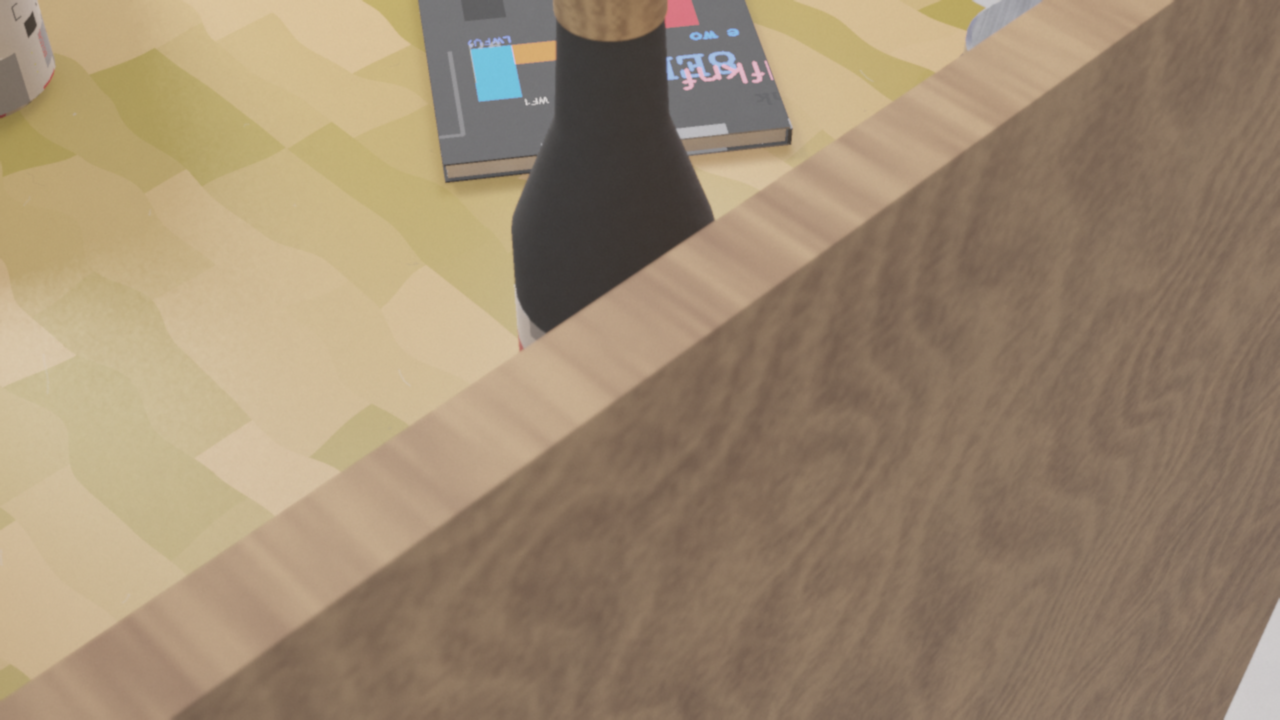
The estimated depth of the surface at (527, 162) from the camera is 73.3 centimeters.
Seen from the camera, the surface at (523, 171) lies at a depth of 73.4 centimeters.
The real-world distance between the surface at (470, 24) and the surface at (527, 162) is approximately 9.6 centimeters.
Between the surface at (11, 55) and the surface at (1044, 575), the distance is 48.3 centimeters.
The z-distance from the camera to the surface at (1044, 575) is 55.0 centimeters.
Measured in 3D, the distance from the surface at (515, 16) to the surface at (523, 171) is 10.0 centimeters.
